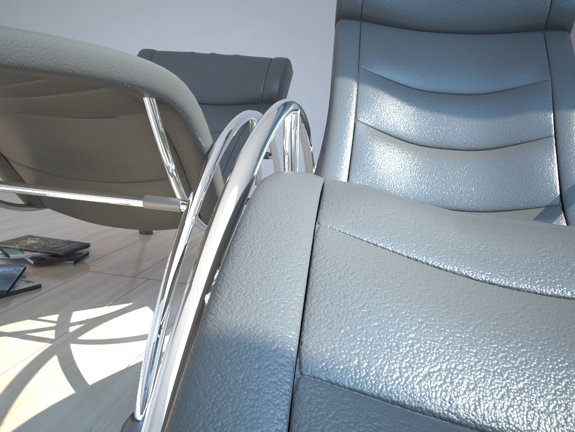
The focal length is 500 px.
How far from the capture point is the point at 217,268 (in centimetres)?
53

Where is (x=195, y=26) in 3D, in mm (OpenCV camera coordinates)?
(-755, -1544, 4070)

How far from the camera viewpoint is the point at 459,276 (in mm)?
451

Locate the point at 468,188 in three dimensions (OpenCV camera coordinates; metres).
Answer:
(0.46, -0.07, 1.28)

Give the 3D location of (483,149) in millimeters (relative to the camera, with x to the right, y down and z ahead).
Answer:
(530, -180, 1345)

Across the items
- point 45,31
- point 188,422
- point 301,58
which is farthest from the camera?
point 45,31

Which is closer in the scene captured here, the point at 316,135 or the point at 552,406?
the point at 552,406

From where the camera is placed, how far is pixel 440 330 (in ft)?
1.20

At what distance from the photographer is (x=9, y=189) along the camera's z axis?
1.18 meters

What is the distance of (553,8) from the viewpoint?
149 centimetres

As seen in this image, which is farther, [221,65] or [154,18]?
[154,18]

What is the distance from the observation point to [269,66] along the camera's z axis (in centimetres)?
227

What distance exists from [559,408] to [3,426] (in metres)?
1.00

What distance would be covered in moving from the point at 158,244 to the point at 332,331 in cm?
226

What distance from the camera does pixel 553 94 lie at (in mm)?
1358

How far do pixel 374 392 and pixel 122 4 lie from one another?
447cm

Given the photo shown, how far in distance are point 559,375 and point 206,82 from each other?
213 centimetres

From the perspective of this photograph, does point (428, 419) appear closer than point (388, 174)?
Yes

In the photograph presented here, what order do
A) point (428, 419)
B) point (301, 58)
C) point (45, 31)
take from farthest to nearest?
1. point (45, 31)
2. point (301, 58)
3. point (428, 419)

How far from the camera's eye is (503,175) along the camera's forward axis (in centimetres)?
128

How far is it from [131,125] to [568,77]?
117 centimetres

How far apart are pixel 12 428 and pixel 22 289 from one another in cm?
83

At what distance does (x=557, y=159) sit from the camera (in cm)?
135
